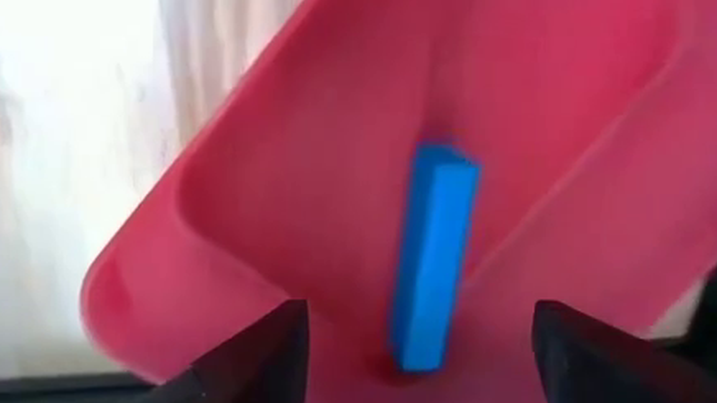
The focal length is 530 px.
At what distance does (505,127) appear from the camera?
187mm

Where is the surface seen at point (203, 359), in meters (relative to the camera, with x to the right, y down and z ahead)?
(-0.022, 0.023, 0.076)

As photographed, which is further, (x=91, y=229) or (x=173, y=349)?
(x=91, y=229)

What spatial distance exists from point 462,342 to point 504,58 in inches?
3.91

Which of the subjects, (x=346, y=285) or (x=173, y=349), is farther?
(x=346, y=285)

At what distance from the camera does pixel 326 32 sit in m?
0.163

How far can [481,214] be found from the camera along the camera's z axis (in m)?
0.195

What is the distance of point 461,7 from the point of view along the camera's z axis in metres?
0.170

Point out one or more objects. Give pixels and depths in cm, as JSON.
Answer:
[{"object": "blue block", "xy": [433, 252], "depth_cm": 16.9}]

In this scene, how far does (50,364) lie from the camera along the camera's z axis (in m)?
0.183

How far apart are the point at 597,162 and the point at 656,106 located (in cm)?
2.7

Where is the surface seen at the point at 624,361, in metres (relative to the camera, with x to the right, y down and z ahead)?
(0.038, 0.023, 0.074)

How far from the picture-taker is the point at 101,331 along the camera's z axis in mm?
110

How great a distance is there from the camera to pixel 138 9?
0.152m

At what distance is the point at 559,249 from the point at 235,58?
123 millimetres

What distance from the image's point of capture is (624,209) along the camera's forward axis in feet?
0.568

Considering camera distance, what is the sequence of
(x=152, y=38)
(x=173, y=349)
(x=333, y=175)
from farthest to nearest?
1. (x=333, y=175)
2. (x=152, y=38)
3. (x=173, y=349)

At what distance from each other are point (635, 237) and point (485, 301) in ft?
0.181
